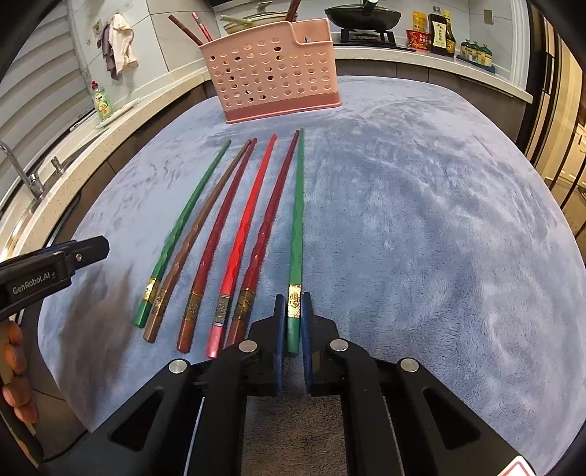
pixel [336, 293] z distance from camera:
12.4 centimeters.
distance from camera to pixel [330, 90]:
26.8 centimeters.
Euclidean distance pixel [350, 300] to pixel [190, 214]:
15.7 centimeters.
foreground pick, pixel [190, 214] vs pixel [350, 300]:
Pixel [350, 300].
Distance (pixel [269, 93], pixel [330, 90]):
8.9 centimeters.
pixel [269, 93]/pixel [371, 189] closer to camera:
Pixel [371, 189].
3D dist pixel [371, 189] to pixel [336, 293]:
9.1 centimeters.
